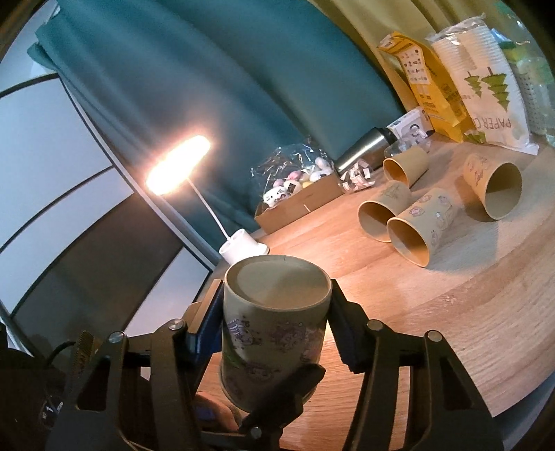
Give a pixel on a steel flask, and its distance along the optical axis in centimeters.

(361, 149), 51 centimetres

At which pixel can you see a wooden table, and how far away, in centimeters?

(416, 312), 19 centimetres

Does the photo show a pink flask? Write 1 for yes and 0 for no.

0

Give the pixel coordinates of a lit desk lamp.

(180, 163)

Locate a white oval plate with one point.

The camera can't see the white oval plate from here.

